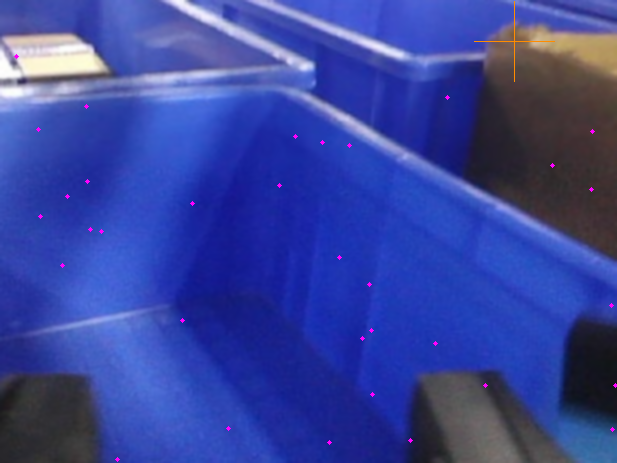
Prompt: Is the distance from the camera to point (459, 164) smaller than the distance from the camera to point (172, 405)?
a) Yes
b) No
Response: b)

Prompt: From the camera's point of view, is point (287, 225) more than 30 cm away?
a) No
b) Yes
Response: b)

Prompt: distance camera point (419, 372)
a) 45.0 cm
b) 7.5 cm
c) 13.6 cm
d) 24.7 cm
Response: a)

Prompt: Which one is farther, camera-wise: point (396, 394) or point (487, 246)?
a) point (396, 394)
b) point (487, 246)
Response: a)

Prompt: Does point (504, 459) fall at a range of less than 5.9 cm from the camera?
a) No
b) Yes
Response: a)

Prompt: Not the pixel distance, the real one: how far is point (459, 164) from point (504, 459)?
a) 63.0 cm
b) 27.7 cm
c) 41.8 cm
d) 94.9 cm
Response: a)

